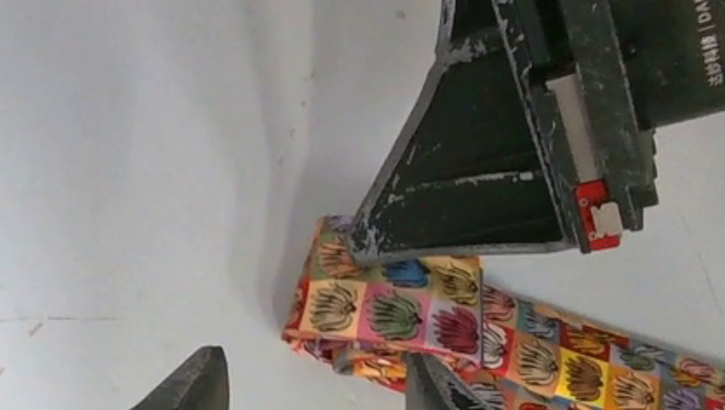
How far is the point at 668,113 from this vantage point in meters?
0.201

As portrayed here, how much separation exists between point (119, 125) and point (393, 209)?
0.124 m

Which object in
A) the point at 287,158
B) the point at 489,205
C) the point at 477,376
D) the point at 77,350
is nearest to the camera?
the point at 489,205

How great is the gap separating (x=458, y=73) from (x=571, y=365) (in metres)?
0.143

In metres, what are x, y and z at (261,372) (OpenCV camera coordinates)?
(-0.038, 0.063, 0.275)

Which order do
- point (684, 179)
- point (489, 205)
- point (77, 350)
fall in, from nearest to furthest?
point (489, 205) → point (77, 350) → point (684, 179)

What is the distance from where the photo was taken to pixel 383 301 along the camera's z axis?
255 millimetres

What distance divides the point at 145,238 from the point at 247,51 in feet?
0.322

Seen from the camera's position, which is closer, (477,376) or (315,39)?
(477,376)

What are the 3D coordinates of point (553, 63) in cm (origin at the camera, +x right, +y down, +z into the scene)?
(4.8, -3.6, 19.8)

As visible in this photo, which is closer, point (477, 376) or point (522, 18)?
point (522, 18)

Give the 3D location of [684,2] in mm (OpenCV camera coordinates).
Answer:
(75, -47, 185)

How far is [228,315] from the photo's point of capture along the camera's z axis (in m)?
0.280

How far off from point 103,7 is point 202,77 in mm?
51

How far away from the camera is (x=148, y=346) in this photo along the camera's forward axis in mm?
266

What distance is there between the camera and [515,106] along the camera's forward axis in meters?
0.220

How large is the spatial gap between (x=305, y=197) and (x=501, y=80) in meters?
0.116

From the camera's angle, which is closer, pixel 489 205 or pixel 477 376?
pixel 489 205

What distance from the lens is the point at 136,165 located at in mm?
294

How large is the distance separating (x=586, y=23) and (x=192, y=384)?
125mm

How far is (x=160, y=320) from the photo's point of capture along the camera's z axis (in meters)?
0.272

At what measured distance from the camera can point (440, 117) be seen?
22.9cm

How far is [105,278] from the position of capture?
27.2 centimetres
